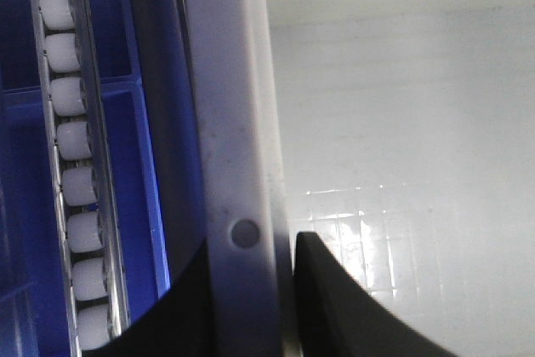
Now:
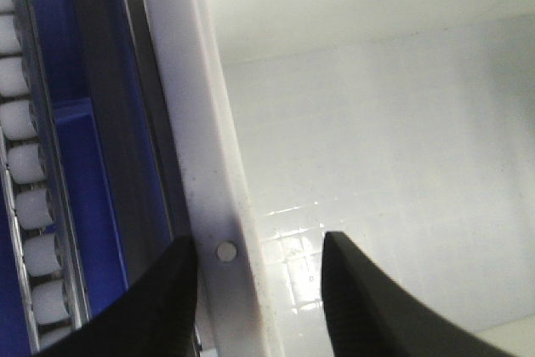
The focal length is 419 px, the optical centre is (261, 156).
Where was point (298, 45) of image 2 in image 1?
[357, 8]
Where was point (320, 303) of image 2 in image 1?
hidden
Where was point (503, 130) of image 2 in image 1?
out of view
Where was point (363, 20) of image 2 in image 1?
out of view
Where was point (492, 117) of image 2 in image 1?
out of view
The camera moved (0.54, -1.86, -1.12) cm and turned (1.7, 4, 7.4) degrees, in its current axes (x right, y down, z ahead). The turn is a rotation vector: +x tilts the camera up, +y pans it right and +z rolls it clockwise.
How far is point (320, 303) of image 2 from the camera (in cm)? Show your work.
Match in image 1: hidden, so can't triangulate
Depth ≈ 31.8 cm
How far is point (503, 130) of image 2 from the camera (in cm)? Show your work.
Match in image 1: out of view, so can't triangulate
Depth ≈ 36.0 cm
